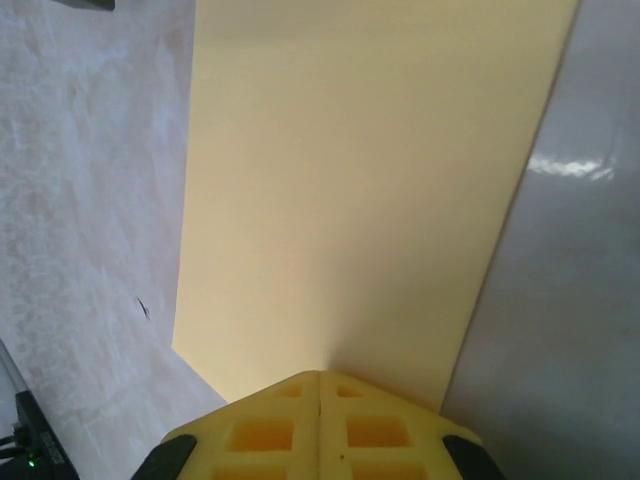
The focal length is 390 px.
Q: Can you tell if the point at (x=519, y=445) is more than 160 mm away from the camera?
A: no
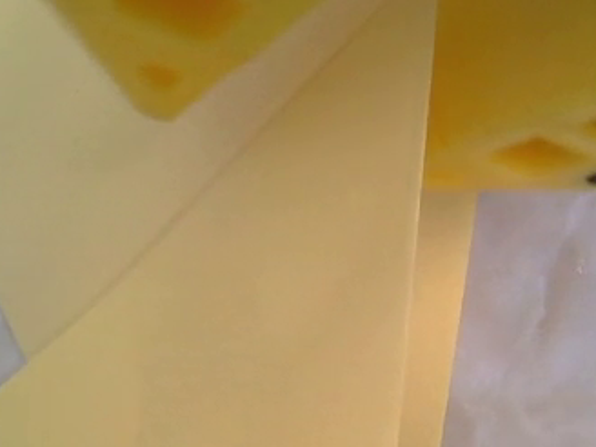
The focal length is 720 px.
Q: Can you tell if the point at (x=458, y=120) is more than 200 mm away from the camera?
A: no
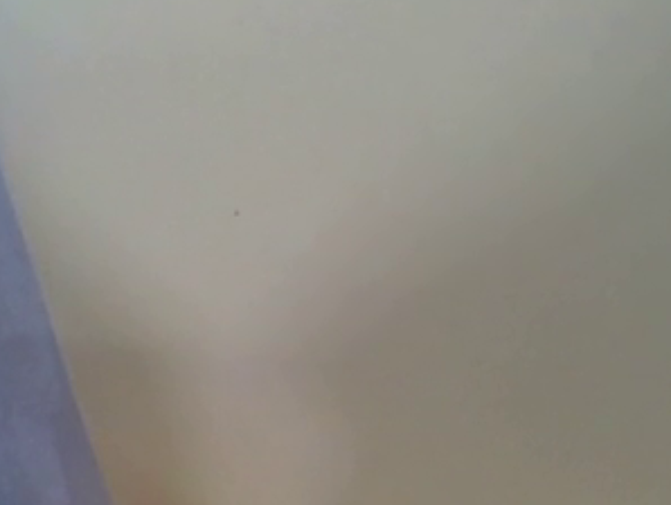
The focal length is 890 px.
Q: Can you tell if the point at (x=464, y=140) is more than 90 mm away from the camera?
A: no
